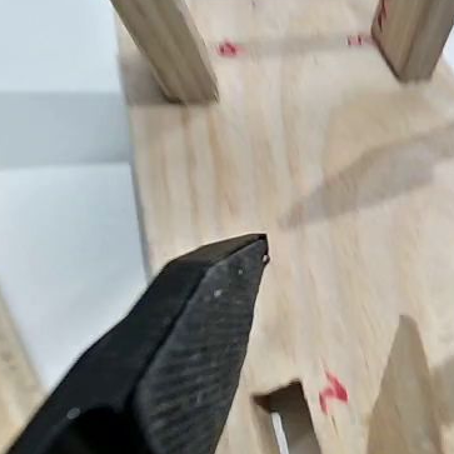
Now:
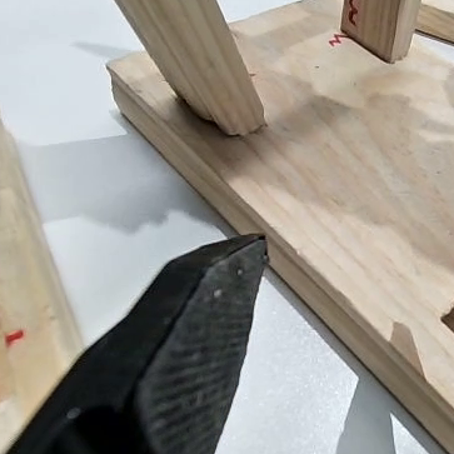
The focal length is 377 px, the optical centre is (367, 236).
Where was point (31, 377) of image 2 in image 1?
out of view
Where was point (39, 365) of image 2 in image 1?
out of view
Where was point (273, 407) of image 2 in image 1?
hidden
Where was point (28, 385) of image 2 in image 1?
out of view
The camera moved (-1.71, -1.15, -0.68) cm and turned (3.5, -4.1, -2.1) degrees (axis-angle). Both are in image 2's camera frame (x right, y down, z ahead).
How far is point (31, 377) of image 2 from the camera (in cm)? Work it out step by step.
Match in image 1: out of view, so can't triangulate
Depth ≈ 10.0 cm
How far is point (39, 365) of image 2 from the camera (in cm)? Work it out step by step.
Match in image 1: out of view, so can't triangulate
Depth ≈ 10.2 cm
